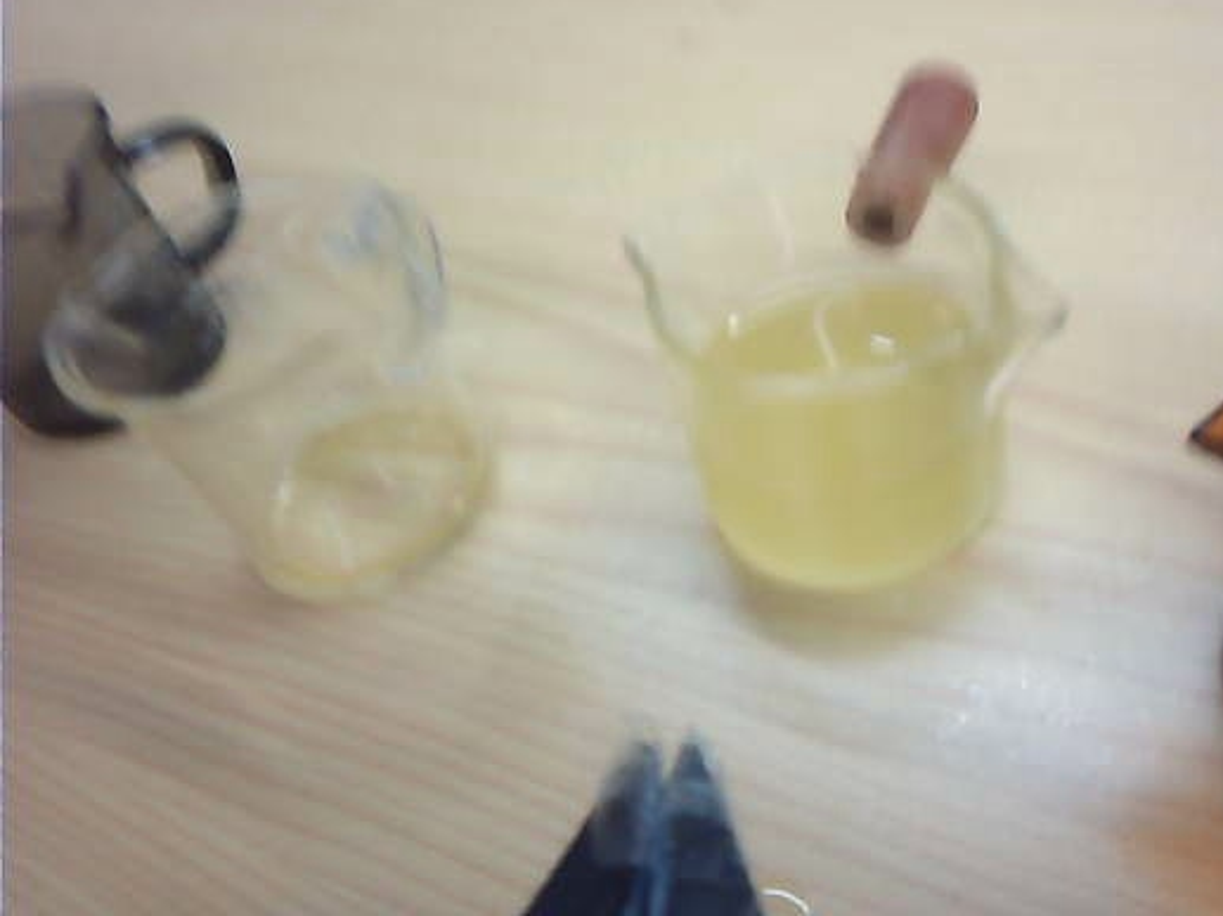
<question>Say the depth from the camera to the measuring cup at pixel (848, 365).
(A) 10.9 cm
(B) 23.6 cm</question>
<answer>(B)</answer>
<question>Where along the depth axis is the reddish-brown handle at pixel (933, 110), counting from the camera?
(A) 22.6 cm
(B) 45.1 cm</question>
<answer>(A)</answer>
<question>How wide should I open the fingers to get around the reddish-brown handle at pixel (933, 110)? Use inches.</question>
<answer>0.6 in</answer>
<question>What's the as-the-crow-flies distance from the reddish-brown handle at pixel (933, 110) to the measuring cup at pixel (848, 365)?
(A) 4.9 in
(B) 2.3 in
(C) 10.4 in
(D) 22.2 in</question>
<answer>(B)</answer>
